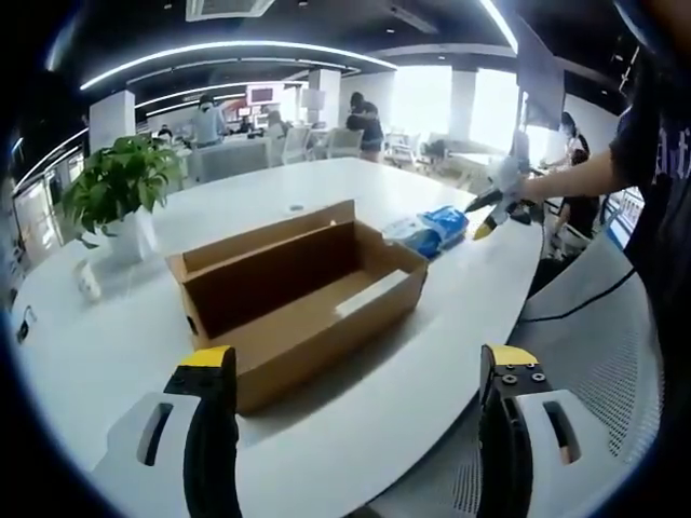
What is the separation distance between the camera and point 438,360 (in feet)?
0.864

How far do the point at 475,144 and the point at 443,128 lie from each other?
832mm

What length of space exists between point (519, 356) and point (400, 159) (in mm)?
4648

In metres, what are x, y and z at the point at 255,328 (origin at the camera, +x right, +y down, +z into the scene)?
(-0.139, 0.108, 0.288)

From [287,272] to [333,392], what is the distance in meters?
0.183

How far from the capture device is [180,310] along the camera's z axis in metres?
0.294

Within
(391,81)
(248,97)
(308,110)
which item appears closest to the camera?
(248,97)

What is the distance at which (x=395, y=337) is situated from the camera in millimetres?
297

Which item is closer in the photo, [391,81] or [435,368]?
[435,368]

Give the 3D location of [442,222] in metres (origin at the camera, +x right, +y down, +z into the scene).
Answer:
(0.197, -0.065, 0.485)

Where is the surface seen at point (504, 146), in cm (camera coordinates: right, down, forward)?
(315.0, -220.8, 365.5)

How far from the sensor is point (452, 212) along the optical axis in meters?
0.531

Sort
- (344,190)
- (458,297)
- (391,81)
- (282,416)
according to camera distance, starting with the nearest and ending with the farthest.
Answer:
(282,416), (458,297), (344,190), (391,81)

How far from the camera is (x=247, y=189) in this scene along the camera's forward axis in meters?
0.795

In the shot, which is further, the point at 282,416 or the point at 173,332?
the point at 173,332

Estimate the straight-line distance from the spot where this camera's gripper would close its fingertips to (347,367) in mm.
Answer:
160

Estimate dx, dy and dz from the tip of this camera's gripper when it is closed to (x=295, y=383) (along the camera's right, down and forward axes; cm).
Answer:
(-6.2, 9.5, 9.2)

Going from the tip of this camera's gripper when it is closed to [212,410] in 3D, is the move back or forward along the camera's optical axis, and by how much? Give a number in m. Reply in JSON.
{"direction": "back", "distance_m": 0.070}

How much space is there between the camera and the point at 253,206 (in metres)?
0.647

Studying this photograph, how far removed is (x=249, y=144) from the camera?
3.358ft

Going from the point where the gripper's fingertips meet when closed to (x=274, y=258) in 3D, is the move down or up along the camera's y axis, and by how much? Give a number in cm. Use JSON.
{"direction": "up", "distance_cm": 4.1}

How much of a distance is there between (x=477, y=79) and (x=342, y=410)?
18.676ft

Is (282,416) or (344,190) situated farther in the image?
(344,190)

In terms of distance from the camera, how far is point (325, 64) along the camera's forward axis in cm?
446.9

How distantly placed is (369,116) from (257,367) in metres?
3.141

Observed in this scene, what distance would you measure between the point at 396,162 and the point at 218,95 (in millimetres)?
5071

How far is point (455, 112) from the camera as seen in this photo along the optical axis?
4.065 metres
